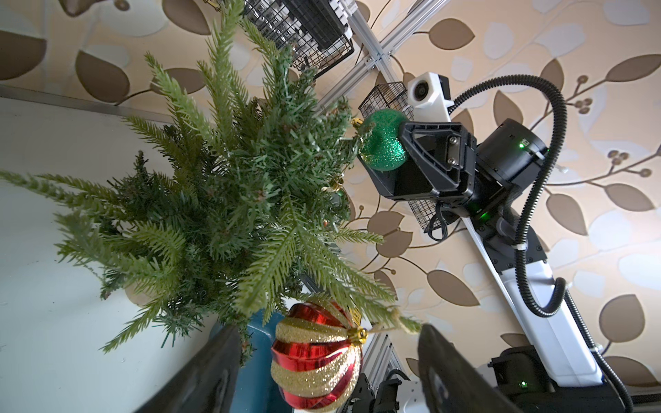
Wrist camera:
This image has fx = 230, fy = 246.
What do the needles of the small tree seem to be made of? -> They seem to be made of green plastic.
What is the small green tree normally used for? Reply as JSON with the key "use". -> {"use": "holiday decoration"}
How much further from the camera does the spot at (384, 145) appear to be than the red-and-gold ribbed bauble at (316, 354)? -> about 8 centimeters
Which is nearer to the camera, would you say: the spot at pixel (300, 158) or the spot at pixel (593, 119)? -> the spot at pixel (300, 158)
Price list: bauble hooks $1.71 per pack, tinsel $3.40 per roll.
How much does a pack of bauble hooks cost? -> A pack of bauble hooks costs $1.71.
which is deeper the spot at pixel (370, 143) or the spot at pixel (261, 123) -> the spot at pixel (370, 143)
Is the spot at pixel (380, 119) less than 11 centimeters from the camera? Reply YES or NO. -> NO
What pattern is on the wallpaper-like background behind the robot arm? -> Leaves and branches with berries
